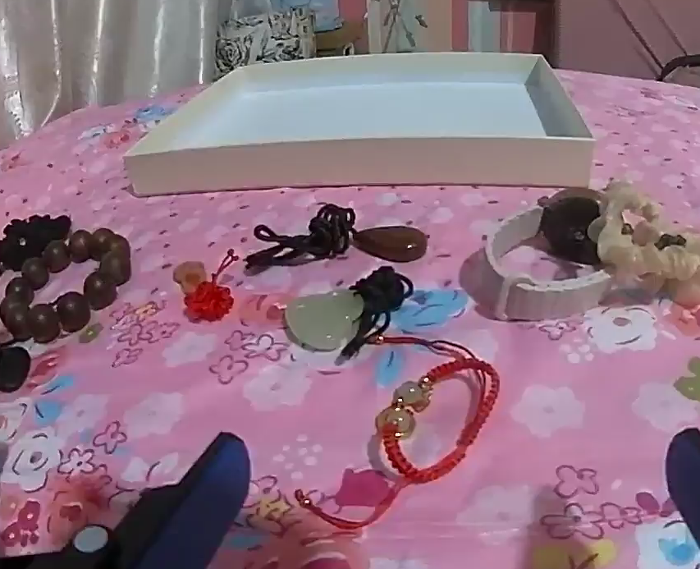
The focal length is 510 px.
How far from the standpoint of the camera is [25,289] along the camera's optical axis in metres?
0.268

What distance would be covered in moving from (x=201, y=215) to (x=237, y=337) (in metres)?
0.130

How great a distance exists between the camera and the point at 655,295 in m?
0.206

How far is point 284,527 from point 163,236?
215 millimetres

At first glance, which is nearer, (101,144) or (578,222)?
(578,222)

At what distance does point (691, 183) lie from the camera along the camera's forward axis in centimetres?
27.6

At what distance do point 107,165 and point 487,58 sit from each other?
38.8cm

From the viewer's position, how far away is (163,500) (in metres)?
0.082

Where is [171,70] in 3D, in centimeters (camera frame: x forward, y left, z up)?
(86.6, 35.7, 39.8)

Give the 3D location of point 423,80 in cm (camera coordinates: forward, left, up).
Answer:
(49.5, -7.0, 21.3)

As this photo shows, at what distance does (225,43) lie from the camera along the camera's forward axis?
0.988 metres

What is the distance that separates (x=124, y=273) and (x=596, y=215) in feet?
0.832

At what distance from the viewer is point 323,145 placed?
1.028 feet

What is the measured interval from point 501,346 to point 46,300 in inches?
10.35

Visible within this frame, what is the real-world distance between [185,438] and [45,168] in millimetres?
381

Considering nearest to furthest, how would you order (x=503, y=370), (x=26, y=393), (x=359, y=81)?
(x=503, y=370)
(x=26, y=393)
(x=359, y=81)

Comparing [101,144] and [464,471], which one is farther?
[101,144]

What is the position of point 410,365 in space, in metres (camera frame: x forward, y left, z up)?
(0.197, -0.024, -0.032)

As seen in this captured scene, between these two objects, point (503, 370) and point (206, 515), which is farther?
point (503, 370)

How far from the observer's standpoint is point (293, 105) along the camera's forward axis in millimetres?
484

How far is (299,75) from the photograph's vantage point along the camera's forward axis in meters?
0.519

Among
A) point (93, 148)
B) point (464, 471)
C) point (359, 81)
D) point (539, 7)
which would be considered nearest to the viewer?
point (464, 471)

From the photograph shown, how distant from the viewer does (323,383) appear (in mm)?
196
